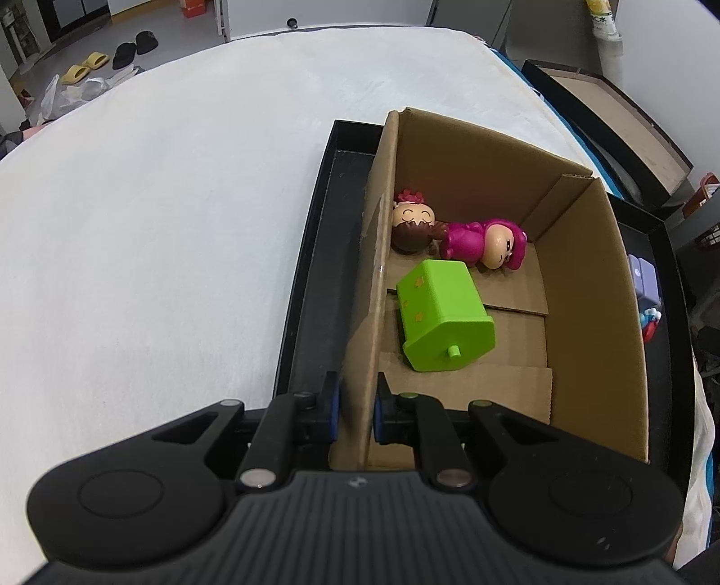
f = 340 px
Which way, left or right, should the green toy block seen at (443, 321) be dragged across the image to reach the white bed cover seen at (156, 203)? left
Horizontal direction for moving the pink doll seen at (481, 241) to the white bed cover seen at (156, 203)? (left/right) left
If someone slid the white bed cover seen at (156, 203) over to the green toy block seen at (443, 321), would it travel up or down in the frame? down
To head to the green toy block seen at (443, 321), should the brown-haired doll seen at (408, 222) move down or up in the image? down
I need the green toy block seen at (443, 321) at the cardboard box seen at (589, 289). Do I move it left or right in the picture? right
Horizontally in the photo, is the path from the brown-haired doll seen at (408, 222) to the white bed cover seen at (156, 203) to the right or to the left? left
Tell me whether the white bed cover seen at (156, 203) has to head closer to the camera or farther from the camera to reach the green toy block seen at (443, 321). closer
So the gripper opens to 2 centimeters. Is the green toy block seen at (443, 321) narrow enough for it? no
